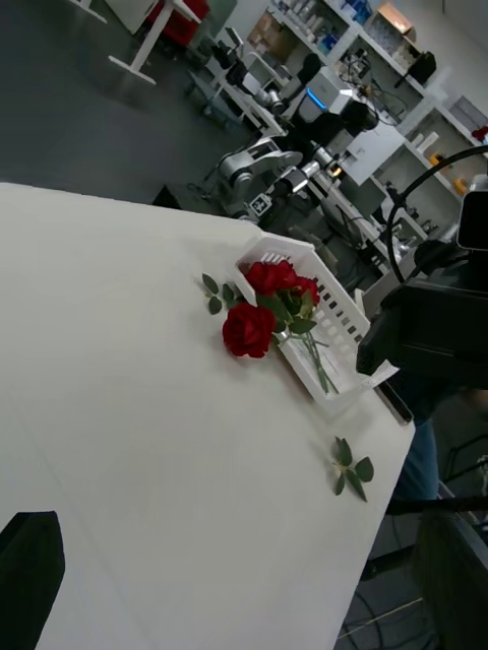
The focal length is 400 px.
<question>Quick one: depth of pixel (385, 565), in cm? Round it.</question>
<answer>Approx. 116 centimetres</answer>
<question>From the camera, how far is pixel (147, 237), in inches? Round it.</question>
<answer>Approx. 29 inches</answer>
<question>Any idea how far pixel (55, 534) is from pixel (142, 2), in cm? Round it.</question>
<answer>Approx. 591 centimetres</answer>
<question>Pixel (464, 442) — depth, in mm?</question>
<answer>Approx. 3512 millimetres</answer>
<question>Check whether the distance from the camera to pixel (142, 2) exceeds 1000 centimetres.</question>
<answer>No</answer>
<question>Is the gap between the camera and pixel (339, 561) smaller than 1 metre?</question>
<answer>Yes</answer>
